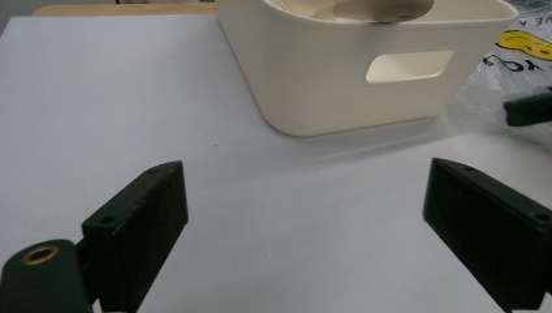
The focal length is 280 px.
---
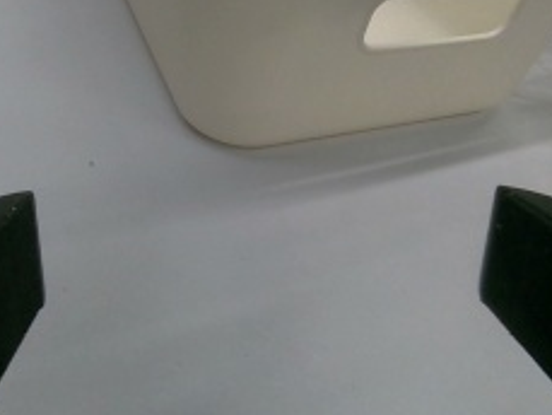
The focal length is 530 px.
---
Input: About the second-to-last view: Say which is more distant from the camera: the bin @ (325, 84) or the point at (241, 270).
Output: the bin @ (325, 84)
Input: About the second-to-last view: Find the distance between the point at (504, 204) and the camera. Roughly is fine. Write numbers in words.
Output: seven centimetres
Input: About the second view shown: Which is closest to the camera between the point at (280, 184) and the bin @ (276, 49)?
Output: the bin @ (276, 49)
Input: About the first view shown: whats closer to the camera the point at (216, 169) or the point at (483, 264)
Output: the point at (483, 264)
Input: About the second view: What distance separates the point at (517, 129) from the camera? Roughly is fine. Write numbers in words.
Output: twenty-eight centimetres
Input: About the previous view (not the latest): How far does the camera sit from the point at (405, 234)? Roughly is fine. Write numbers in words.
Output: eighteen centimetres
